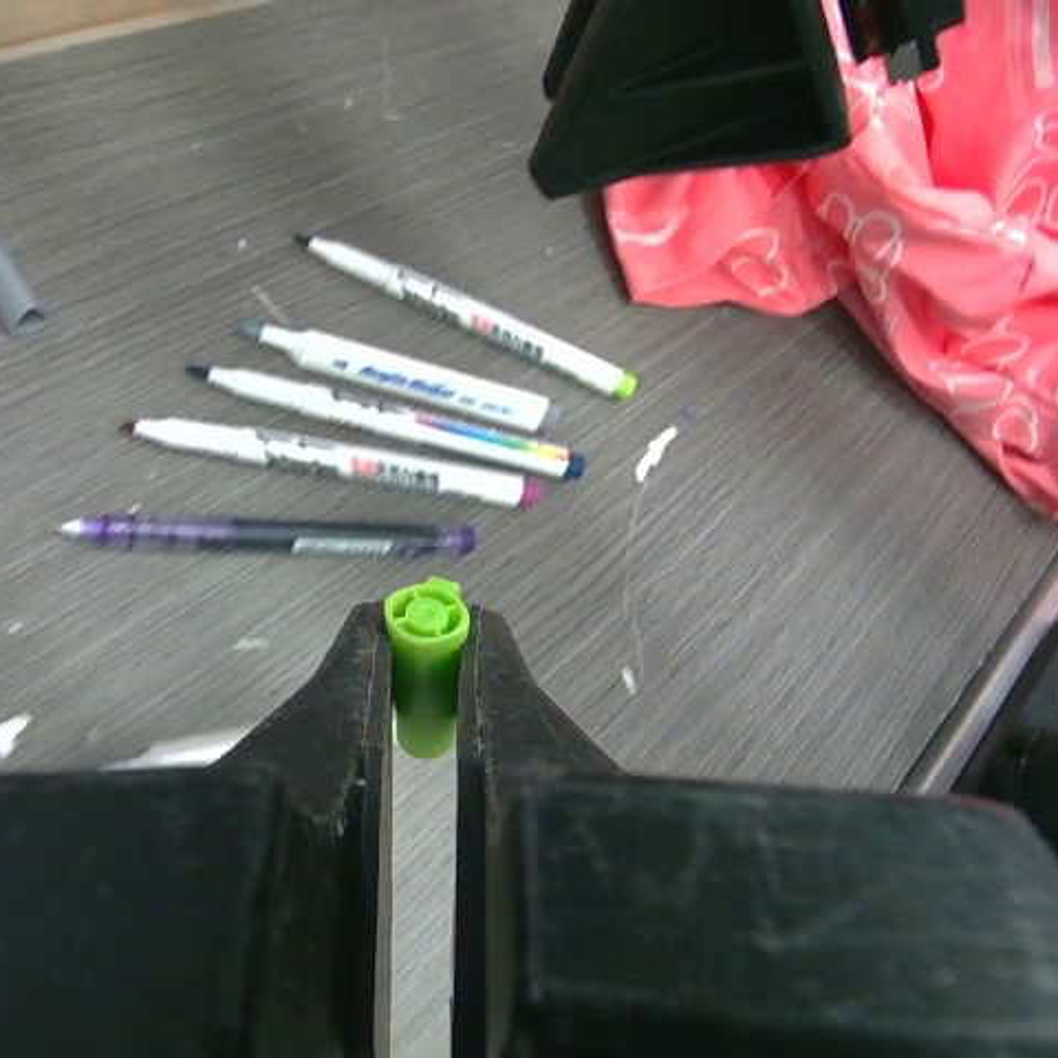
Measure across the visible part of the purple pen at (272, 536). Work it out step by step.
True size ≈ 12.0 cm
Edges: (60, 529), (474, 544)
Size in the image = √((474 − 60)² + (544 − 529)²) = 414 px
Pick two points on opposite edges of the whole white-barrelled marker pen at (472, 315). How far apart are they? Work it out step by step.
True size ≈ 13.2 cm
Edges: (303, 236), (633, 391)
Size in the image = √((633 − 303)² + (391 − 236)²) = 365 px
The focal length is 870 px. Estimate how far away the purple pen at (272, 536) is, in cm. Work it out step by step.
Depth = focal length × true size ÷ size in the image = 870 × 12.0 ÷ 414 = 25.2 cm
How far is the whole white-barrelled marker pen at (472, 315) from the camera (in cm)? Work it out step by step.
Depth = focal length × true size ÷ size in the image = 870 × 13.2 ÷ 365 = 31.5 cm
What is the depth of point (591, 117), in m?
0.21
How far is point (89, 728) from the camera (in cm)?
21.8
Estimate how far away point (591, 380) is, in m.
0.32
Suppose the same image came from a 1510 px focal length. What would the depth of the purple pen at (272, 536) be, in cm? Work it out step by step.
Depth = focal length × true size ÷ size in the image = 1510 × 12.0 ÷ 414 = 43.8 cm
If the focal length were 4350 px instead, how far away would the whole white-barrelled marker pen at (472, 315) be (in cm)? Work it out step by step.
Depth = focal length × true size ÷ size in the image = 4350 × 13.2 ÷ 365 = 157.3 cm
